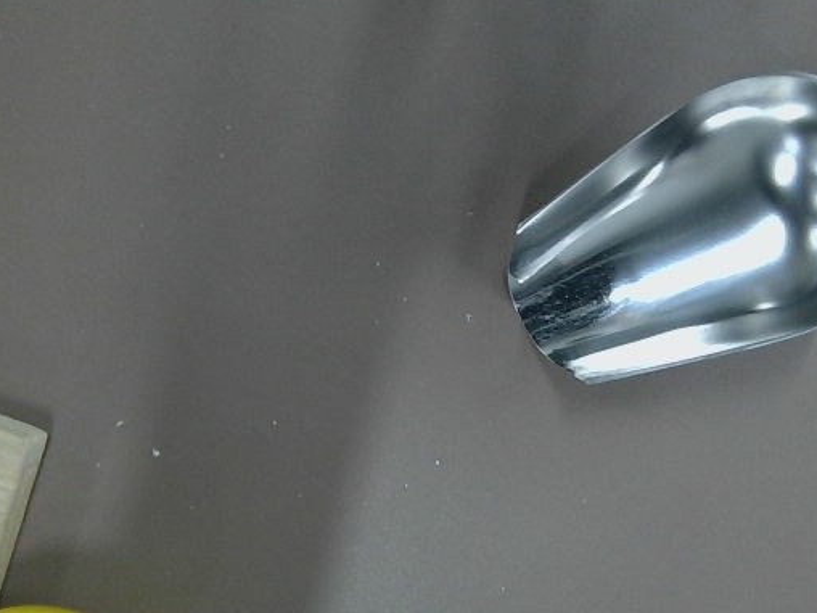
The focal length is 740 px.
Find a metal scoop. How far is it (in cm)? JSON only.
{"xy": [747, 221], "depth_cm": 28.3}
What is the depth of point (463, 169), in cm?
30.7
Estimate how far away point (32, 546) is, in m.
0.313
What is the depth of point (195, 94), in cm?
30.5
